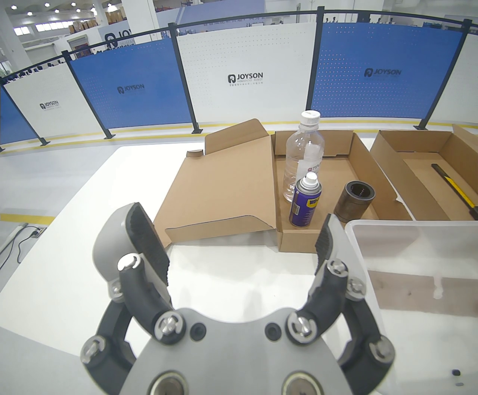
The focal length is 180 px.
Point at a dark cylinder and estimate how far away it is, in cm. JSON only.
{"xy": [357, 195], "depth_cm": 33.2}
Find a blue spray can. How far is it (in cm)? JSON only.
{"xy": [307, 191], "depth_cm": 28.9}
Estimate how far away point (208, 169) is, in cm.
48.3
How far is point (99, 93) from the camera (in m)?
2.366
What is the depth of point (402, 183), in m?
0.371
